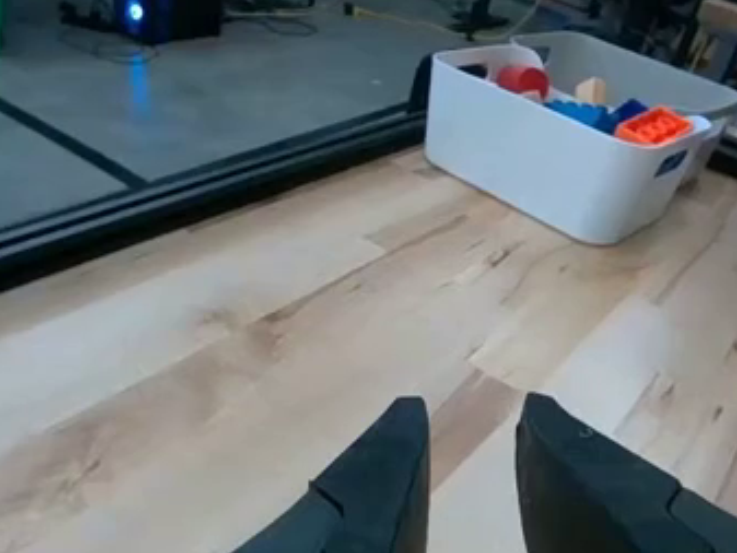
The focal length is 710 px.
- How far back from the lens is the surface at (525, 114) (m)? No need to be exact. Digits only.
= 0.50
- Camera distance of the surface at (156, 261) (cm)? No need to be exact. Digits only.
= 40
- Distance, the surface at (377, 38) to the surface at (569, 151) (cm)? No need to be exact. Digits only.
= 404
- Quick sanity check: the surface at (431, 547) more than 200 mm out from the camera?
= yes
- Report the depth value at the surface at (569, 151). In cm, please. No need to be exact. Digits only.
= 49
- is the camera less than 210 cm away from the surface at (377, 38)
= no
